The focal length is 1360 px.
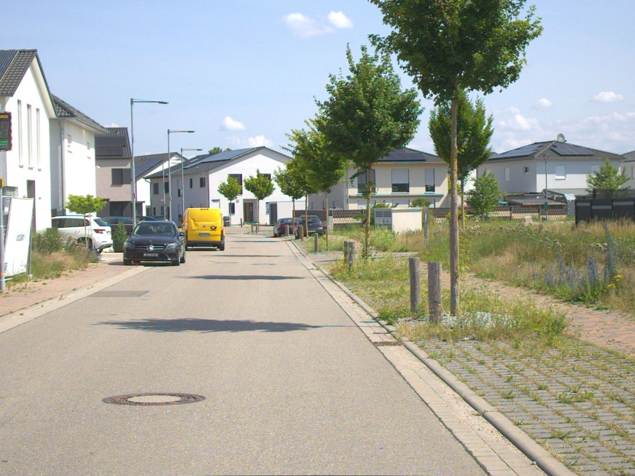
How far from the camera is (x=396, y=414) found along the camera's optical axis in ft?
34.9

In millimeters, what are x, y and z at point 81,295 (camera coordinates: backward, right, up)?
(-26216, -4561, -1108)

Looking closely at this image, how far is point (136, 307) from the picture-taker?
74.3 feet

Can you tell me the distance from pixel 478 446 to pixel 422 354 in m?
5.90

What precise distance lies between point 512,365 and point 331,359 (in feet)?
6.94

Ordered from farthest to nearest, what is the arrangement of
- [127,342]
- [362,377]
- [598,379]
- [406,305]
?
[406,305] → [127,342] → [362,377] → [598,379]

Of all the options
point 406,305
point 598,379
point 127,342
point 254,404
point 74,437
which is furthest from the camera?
point 406,305

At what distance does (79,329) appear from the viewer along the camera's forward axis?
18.4 m

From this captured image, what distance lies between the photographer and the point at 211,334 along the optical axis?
17.8m

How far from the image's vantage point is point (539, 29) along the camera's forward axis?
18.1 meters

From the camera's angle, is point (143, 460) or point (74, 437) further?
point (74, 437)

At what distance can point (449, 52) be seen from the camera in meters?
18.4

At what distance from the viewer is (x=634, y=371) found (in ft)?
41.6

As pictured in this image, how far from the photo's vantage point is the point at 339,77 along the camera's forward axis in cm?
3427

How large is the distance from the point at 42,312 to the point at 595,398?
12.8 m

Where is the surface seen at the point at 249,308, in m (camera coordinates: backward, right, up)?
(-22.62, -1.14, -1.17)

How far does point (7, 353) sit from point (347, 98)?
65.5ft

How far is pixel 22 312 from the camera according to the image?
2106 cm

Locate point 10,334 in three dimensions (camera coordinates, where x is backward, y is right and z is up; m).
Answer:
(-17.71, -4.00, -1.25)

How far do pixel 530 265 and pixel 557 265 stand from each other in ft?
4.44

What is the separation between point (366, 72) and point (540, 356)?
2118cm

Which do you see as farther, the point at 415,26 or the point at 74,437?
the point at 415,26

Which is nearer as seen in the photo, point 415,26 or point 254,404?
point 254,404
